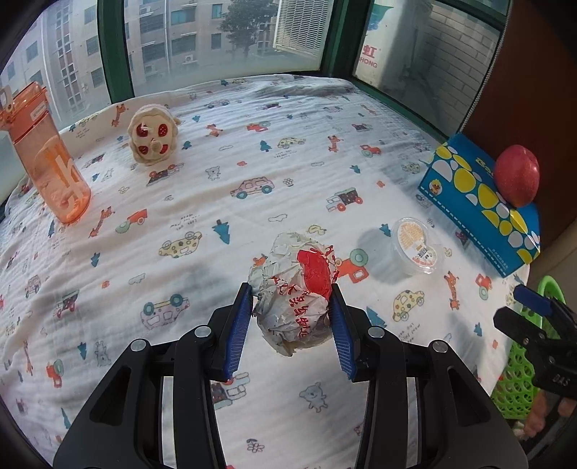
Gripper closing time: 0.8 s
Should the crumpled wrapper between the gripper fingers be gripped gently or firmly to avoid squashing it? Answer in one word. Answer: Gently
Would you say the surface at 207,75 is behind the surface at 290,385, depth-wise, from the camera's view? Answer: yes
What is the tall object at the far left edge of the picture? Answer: An orange translucent bottle
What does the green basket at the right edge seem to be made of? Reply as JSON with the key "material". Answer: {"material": "plastic"}
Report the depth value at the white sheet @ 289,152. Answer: around 31.9 cm
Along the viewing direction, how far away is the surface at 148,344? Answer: around 6.3 cm
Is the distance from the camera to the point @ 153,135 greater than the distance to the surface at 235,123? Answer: no
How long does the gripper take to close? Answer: The gripper takes 0.8 s to close.
